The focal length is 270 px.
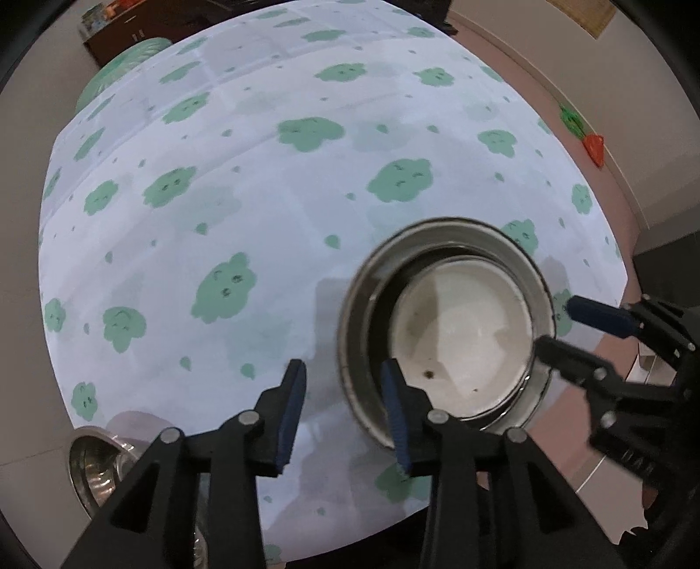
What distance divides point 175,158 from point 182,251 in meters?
0.116

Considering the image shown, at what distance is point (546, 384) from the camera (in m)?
0.143

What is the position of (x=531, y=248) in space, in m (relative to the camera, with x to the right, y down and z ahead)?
(0.198, -0.053, 0.226)

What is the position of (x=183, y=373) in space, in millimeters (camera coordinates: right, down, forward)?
(-138, 64, 197)

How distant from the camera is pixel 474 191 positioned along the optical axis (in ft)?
0.760

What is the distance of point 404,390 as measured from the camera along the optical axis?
0.313ft

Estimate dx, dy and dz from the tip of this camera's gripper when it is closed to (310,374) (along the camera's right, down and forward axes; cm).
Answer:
(-2.5, 2.4, 7.3)

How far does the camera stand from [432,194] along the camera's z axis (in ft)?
0.749

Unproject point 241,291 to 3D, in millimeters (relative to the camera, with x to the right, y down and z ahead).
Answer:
(-83, -7, 209)

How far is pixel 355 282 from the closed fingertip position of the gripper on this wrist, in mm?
49

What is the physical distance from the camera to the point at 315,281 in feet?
0.699

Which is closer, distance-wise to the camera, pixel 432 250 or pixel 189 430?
pixel 432 250

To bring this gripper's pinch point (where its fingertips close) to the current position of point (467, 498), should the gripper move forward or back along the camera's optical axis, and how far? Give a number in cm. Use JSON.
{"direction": "back", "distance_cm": 8.6}

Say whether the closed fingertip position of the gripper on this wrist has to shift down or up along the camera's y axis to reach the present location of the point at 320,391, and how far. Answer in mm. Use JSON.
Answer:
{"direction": "down", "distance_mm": 37}

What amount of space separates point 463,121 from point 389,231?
18.9 centimetres

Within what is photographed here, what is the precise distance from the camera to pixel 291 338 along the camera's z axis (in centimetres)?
20.6

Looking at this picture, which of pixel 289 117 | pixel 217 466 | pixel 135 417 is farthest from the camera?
pixel 289 117

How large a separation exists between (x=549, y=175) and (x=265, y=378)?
1.324ft

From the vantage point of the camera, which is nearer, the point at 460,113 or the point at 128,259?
the point at 128,259

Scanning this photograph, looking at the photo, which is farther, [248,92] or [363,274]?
[248,92]

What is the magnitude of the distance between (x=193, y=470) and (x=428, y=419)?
0.253 ft

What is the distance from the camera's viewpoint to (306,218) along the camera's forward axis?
21.9 cm

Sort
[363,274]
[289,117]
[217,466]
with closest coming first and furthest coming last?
[217,466]
[363,274]
[289,117]

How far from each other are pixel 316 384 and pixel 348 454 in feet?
0.212

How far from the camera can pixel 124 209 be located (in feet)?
0.691

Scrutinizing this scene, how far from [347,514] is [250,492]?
0.619ft

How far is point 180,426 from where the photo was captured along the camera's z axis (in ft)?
0.622
